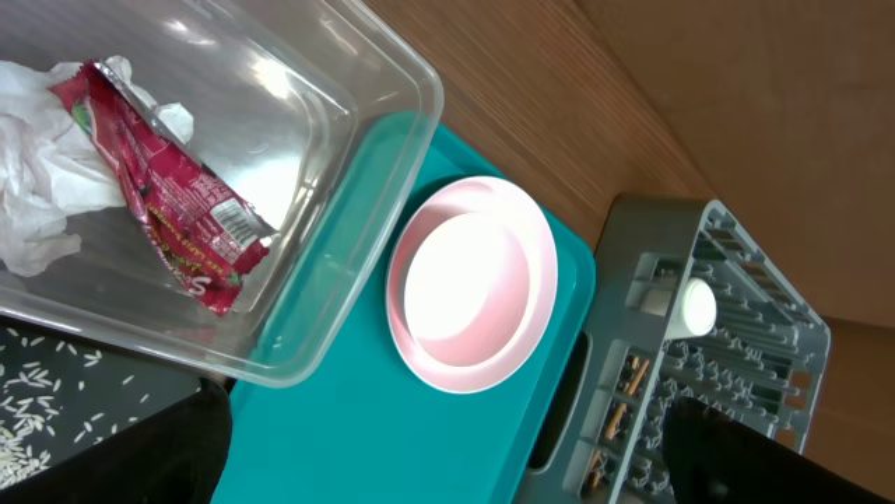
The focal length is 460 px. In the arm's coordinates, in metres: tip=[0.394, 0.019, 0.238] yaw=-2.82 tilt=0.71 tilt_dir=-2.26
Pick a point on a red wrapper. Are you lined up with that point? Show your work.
Red wrapper: pixel (200, 221)
Where the gripper would land if lowered vertically: (233, 277)
Offset right in the picture ≈ -0.015 m
Offset up in the picture ≈ 0.034 m
Picture right, in the arm's axes = (cos(yaw), sin(yaw)) = (cos(-2.82), sin(-2.82)) = (-0.949, -0.316)
Picture up, in the arm's axes = (-sin(yaw), cos(yaw)) = (0.316, -0.949)
Move = offset right × picture right + offset up × picture up = -0.015 × (-0.949, -0.316) + 0.034 × (0.316, -0.949) = (0.025, -0.028) m
Goal = tip + move = (0.394, 0.019) + (0.025, -0.028) = (0.419, -0.009) m
Length of the move = √(0.025² + (-0.028)²) = 0.038 m
Lined up (within 0.02 m)? 0.038 ≥ 0.02, so no
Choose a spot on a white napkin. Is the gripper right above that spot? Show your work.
White napkin: pixel (58, 177)
Where the gripper would land if lowered vertically: (233, 277)
Offset right in the picture ≈ -0.076 m
Offset up in the picture ≈ 0.056 m
Picture right, in the arm's axes = (cos(yaw), sin(yaw)) = (cos(-2.82), sin(-2.82)) = (-0.949, -0.316)
Picture up, in the arm's axes = (-sin(yaw), cos(yaw)) = (0.316, -0.949)
Move = offset right × picture right + offset up × picture up = -0.076 × (-0.949, -0.316) + 0.056 × (0.316, -0.949) = (0.090, -0.029) m
Goal = tip + move = (0.394, 0.019) + (0.090, -0.029) = (0.484, -0.010) m
Length of the move = √(0.090² + (-0.029)²) = 0.095 m
Lined up (within 0.02 m)? 0.095 ≥ 0.02, so no
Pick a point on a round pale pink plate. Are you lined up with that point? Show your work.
Round pale pink plate: pixel (477, 195)
Where the gripper would land if lowered vertically: (233, 277)
Offset right in the picture ≈ 0.196 m
Offset up in the picture ≈ 0.053 m
Picture right, in the arm's axes = (cos(yaw), sin(yaw)) = (cos(-2.82), sin(-2.82)) = (-0.949, -0.316)
Picture up, in the arm's axes = (-sin(yaw), cos(yaw)) = (0.316, -0.949)
Move = offset right × picture right + offset up × picture up = 0.196 × (-0.949, -0.316) + 0.053 × (0.316, -0.949) = (-0.169, -0.112) m
Goal = tip + move = (0.394, 0.019) + (-0.169, -0.112) = (0.225, -0.093) m
Length of the move = √((-0.169)² + (-0.112)²) = 0.203 m
Lined up (within 0.02 m)? 0.203 ≥ 0.02, so no
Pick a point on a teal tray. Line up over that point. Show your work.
Teal tray: pixel (358, 436)
Where the gripper would land if lowered vertically: (233, 277)
Offset right in the picture ≈ 0.092 m
Offset up in the picture ≈ -0.138 m
Picture right, in the arm's axes = (cos(yaw), sin(yaw)) = (cos(-2.82), sin(-2.82)) = (-0.949, -0.316)
Picture up, in the arm's axes = (-sin(yaw), cos(yaw)) = (0.316, -0.949)
Move = offset right × picture right + offset up × picture up = 0.092 × (-0.949, -0.316) + (-0.138) × (0.316, -0.949) = (-0.131, 0.102) m
Goal = tip + move = (0.394, 0.019) + (-0.131, 0.102) = (0.263, 0.121) m
Length of the move = √((-0.131)² + 0.102²) = 0.166 m
Lined up before moving (within 0.02 m)? 0.166 ≥ 0.02, so no
